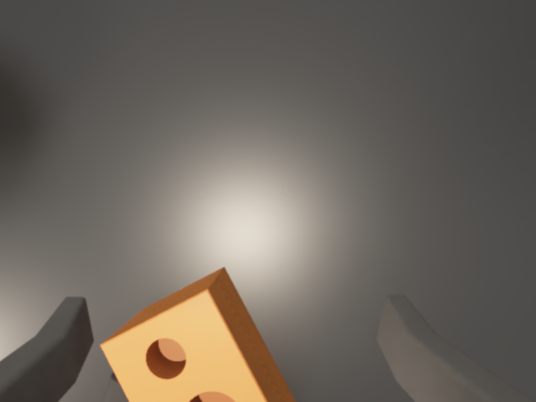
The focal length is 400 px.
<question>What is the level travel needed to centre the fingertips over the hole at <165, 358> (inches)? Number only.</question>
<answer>1.3</answer>
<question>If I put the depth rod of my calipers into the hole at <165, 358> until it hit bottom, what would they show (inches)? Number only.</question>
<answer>0.7</answer>
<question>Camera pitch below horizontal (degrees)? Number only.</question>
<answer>89</answer>
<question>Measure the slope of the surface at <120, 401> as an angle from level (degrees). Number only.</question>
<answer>0</answer>
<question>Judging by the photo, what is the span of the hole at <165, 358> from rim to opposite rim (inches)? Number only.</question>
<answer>0.6</answer>
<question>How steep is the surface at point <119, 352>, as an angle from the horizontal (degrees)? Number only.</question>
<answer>0</answer>
